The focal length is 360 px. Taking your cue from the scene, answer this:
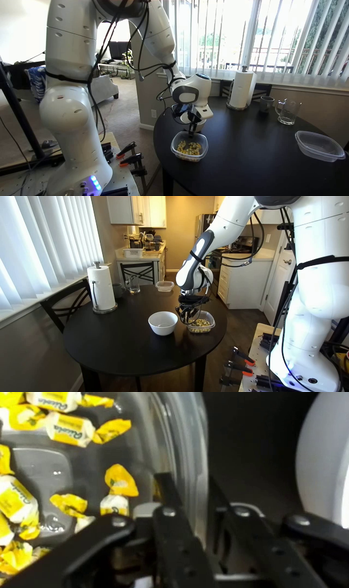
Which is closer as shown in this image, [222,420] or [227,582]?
[227,582]

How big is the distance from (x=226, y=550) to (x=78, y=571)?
0.06 m

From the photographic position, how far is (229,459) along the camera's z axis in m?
0.21

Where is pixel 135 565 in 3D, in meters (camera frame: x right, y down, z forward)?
(-0.014, 0.026, 0.123)

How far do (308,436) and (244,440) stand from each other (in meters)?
0.04

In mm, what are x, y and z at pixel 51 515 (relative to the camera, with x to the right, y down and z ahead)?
(-69, 14, 194)

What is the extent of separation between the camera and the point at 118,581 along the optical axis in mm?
123

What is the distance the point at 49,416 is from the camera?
0.562ft

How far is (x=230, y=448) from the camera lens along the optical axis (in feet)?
0.69

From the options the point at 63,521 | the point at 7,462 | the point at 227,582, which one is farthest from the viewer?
the point at 63,521

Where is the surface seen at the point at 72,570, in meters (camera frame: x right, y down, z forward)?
(-0.027, 0.022, 0.095)

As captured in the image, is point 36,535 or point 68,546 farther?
point 36,535

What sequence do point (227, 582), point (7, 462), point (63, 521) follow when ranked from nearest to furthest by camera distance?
point (227, 582)
point (7, 462)
point (63, 521)

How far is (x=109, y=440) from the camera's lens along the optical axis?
0.614ft

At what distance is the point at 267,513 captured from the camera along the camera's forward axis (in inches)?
8.93

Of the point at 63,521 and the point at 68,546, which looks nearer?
the point at 68,546

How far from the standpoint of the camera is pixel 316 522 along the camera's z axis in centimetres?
12.9

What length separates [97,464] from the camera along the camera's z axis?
0.19 m

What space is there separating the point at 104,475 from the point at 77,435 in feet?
0.09

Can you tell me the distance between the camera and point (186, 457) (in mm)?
161

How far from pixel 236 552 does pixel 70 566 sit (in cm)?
5.6

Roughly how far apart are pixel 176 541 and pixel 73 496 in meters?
0.10

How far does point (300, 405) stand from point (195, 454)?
86 mm
